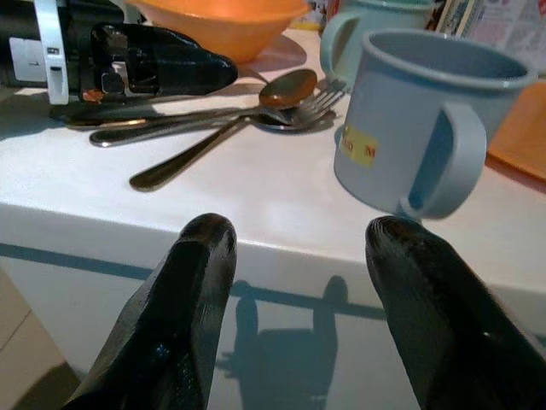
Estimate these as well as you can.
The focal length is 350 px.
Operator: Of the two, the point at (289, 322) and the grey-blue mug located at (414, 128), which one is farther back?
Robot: Probably the point at (289, 322).
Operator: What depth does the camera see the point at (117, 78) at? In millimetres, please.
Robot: About 201mm from the camera.
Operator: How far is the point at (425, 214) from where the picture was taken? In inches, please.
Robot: It's 6.2in away.
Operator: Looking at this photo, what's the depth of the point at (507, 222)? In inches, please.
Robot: The point at (507, 222) sits about 7.7in away.
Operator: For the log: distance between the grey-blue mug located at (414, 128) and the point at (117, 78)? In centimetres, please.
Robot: Roughly 16.5cm.
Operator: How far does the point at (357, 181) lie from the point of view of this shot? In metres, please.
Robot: It's about 0.196m away.
